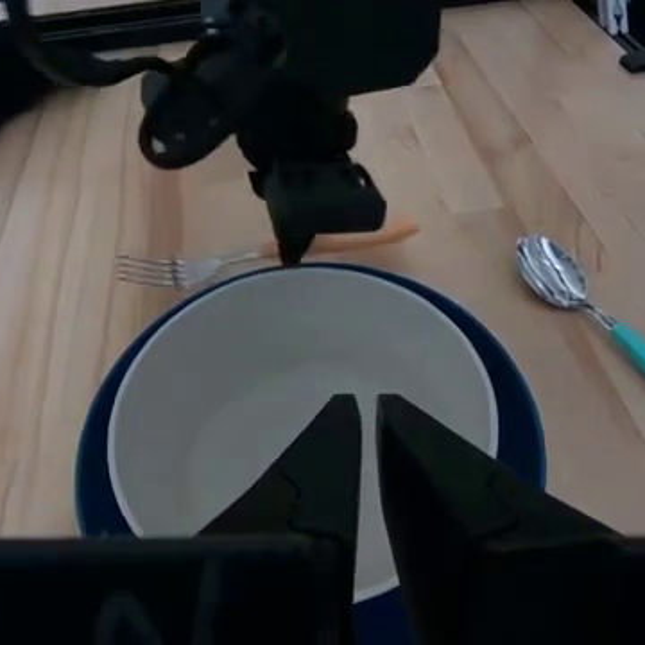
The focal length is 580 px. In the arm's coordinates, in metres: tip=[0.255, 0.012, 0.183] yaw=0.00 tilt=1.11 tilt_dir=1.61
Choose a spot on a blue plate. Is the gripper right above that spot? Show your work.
Blue plate: at (380, 615)
Spot straight below the gripper: (380, 628)
Error right in the image ≈ 0.000 m
Error up in the image ≈ 0.005 m
Image right, in the arm's axes = (cos(yaw), sin(yaw)) = (cos(0.00), sin(0.00)) = (1.000, 0.000)
Image up, in the arm's axes = (-sin(yaw), cos(yaw)) = (0.000, 1.000)
Move = error right × image right + error up × image up = 0.000 × (1.000, 0.000) + 0.005 × (0.000, 1.000) = (0.000, 0.005) m
Goal = tip + move = (0.255, 0.012) + (0.000, 0.005) = (0.255, 0.017) m
Distance to move = √(0.000² + 0.005²) = 0.005 m
Lined up (within 0.02 m)? 0.005 < 0.02, so yes
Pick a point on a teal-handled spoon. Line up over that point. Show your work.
Teal-handled spoon: at (549, 267)
Spot straight below the gripper: (380, 628)
Error right in the image ≈ 0.118 m
Error up in the image ≈ 0.215 m
Image right, in the arm's axes = (cos(yaw), sin(yaw)) = (cos(0.00), sin(0.00)) = (1.000, 0.000)
Image up, in the arm's axes = (-sin(yaw), cos(yaw)) = (0.000, 1.000)
Move = error right × image right + error up × image up = 0.118 × (1.000, 0.000) + 0.215 × (0.000, 1.000) = (0.118, 0.215) m
Goal = tip + move = (0.255, 0.012) + (0.118, 0.215) = (0.373, 0.227) m
Distance to move = √(0.118² + 0.215²) = 0.245 m
Lined up before the move (within 0.02 m)? 0.245 ≥ 0.02, so no
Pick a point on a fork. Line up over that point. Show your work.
Fork: at (178, 275)
Spot straight below the gripper: (380, 628)
Error right in the image ≈ -0.122 m
Error up in the image ≈ 0.238 m
Image right, in the arm's axes = (cos(yaw), sin(yaw)) = (cos(0.00), sin(0.00)) = (1.000, 0.000)
Image up, in the arm's axes = (-sin(yaw), cos(yaw)) = (0.000, 1.000)
Move = error right × image right + error up × image up = -0.122 × (1.000, 0.000) + 0.238 × (0.000, 1.000) = (-0.122, 0.238) m
Goal = tip + move = (0.255, 0.012) + (-0.122, 0.238) = (0.133, 0.250) m
Distance to move = √((-0.122)² + 0.238²) = 0.267 m
Lined up before the move (within 0.02 m)? 0.267 ≥ 0.02, so no
